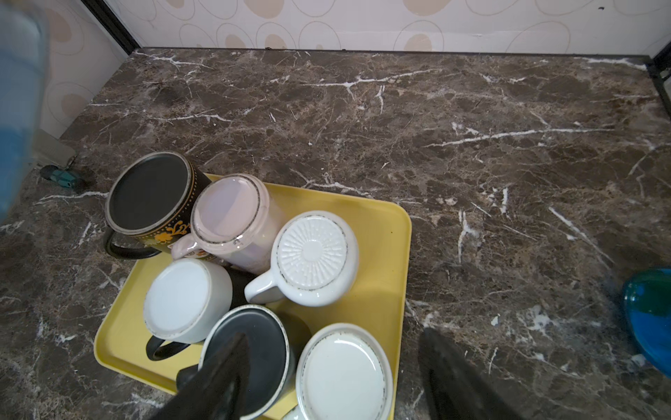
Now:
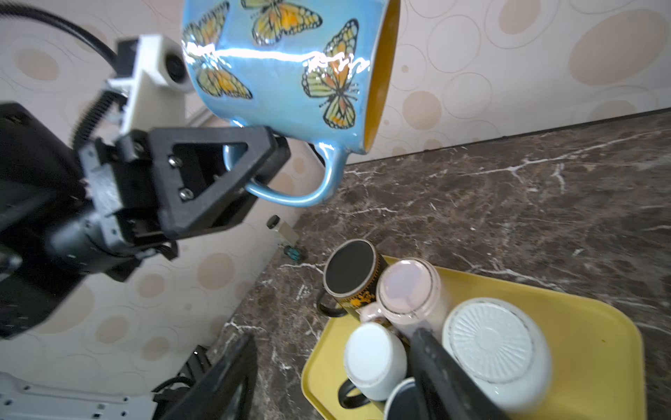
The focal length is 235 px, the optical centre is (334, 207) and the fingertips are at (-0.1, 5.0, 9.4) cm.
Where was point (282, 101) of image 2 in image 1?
out of view
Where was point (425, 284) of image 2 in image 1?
[251, 203]
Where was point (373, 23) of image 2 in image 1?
out of view
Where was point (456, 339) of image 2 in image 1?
[283, 257]
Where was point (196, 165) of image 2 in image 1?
out of view
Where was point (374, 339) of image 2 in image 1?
[188, 278]
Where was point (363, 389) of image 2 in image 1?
[173, 338]
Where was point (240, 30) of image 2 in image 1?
out of view
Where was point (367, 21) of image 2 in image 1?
out of view
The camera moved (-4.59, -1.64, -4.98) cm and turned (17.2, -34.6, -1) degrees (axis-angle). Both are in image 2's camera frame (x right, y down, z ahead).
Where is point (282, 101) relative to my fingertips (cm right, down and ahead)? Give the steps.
Same point in image 1: out of view, so can't triangulate
Depth by eye ≈ 13.0 cm
Right of the camera ≈ -2.9 cm
Down from the camera ≈ -5.5 cm
From the fingertips = (right, down, depth) - fingertips = (-2.9, -5.5, 13.0) - (-0.1, 5.0, 9.4) = (-2.8, -10.5, 3.6) cm
Is that point where the fingertips would close? no
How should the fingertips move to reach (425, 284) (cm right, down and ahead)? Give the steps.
Same point in image 1: (251, 203)
Lens distortion: small
Corrected for the turn = (251, 203) rotated by (-17.2, 34.6, 1) degrees = (398, 277)
Shift in x = 398 - 425 = -27 px
Pixels from centre = 398 - 334 = 64 px
Depth = (focal length · move right - pixels from centre · move ahead) / shift = (235 · (-4.59) - 64 · (-4.98)) / (-27) = (-1078.65 - (-318.72)) / (-27) = -759.93 / (-27) = 28.1 cm
Right of the camera ≈ 10.9 cm
Down from the camera ≈ 8.5 cm
From the fingertips = (right, down, depth) - fingertips = (10.9, 8.5, 28.1) - (-0.1, 5.0, 9.4) = (11.0, 3.5, 18.7) cm
Is that point where the fingertips would close? no
